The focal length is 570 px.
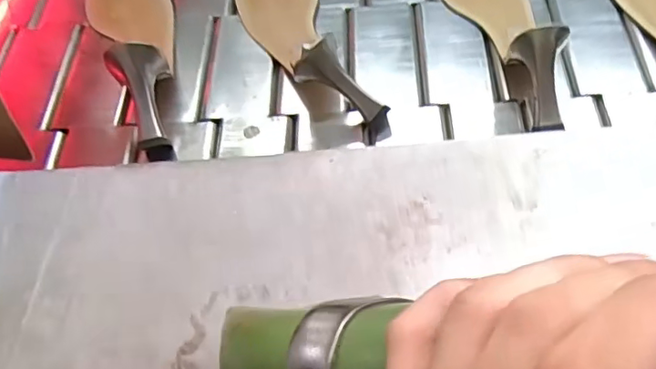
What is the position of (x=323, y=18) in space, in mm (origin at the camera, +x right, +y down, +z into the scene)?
(-3, -157, 541)

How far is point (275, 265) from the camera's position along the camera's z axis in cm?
35.8

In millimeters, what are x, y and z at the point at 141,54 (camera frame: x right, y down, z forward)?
(-145, -103, 462)

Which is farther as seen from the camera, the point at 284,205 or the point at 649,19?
the point at 649,19

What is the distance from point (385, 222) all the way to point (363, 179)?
0.04 meters

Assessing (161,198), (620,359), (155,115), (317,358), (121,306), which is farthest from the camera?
(155,115)

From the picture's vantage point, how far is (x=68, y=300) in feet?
1.17

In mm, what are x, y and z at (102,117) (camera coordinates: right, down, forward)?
(-197, -60, 521)

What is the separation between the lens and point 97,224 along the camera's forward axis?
0.38 m

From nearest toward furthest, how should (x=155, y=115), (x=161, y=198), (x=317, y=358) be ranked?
(x=317, y=358) → (x=161, y=198) → (x=155, y=115)

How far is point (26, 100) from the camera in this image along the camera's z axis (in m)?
0.55

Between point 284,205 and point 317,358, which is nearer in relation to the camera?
point 317,358

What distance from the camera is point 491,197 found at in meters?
0.36

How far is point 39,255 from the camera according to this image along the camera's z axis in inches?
14.85

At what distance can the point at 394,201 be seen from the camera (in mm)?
368

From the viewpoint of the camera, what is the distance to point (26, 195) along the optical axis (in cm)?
40.3

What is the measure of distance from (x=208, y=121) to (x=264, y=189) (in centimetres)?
13.4

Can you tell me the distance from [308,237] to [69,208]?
160mm

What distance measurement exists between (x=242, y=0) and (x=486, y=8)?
23.4 centimetres

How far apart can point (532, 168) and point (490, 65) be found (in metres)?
0.15

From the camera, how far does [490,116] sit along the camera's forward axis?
46.3 centimetres

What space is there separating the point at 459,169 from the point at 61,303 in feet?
0.85

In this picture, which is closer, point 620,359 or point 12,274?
point 620,359
